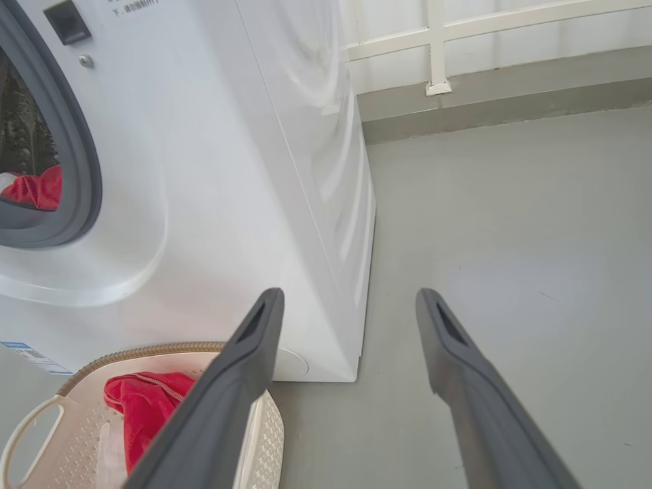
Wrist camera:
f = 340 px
Determine the distance from the blue label @ (34, 356) to point (625, 83). Roughly is fine. Reply in plain English.
Estimated: 146 cm.
When you look at this photo, can you tell me which of the two, the blue label @ (34, 356) or point (625, 83), is positioned farther away from the camera that took it? Reply in plain English.
My answer is point (625, 83).
How far back from the lens is point (565, 268)? Roughly is fine. Reply in plain English.
Roughly 55 cm from the viewpoint.
